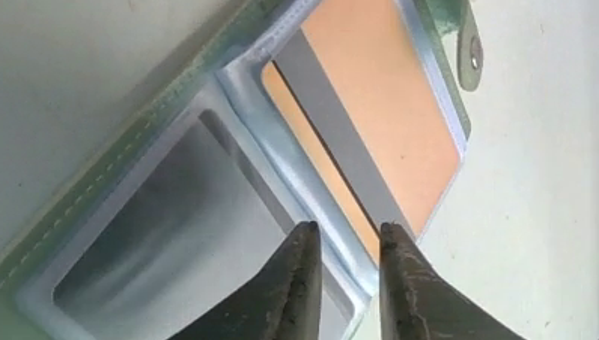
Q: I'd like the distance from the camera to point [364, 20]. Answer in cm. Just the number.
A: 17.6
Q: Can you tell how far point [264, 205] is from the camera (cm)? Just the number.
A: 16.5
Q: Say the depth of point [519, 288]. Answer in cm. Just the number.
A: 30.3
Q: What's the depth of point [91, 95] in this frame (cm)? Just the number.
A: 13.7
Q: what depth is point [161, 88] at
Answer in cm. Just the number.
A: 14.9
Q: What's the camera depth reading for point [377, 208] (cm)? Just the number.
A: 19.2
Q: How far is point [532, 15] to point [264, 205] (cm)? Just the number.
A: 17.6
